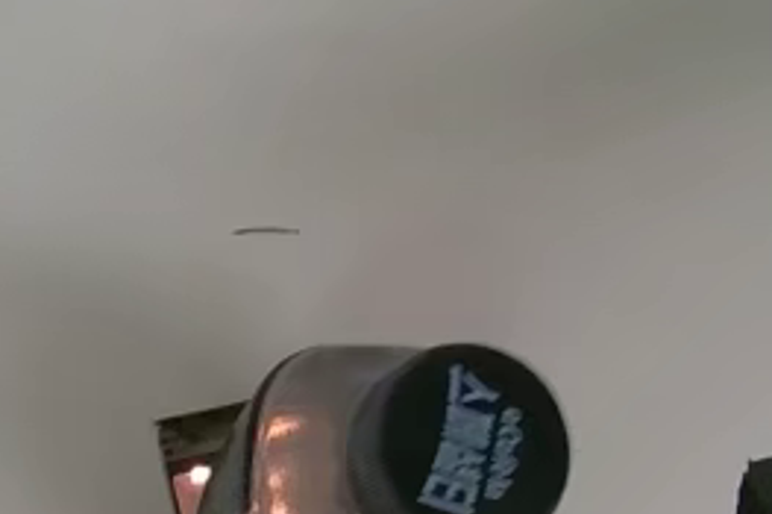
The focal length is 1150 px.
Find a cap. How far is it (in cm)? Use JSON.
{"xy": [456, 442], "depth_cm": 20.7}
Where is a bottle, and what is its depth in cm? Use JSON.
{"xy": [383, 491], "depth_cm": 20.3}
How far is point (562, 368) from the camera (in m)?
0.40
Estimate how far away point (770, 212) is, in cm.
44.7
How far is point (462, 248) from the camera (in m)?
0.40
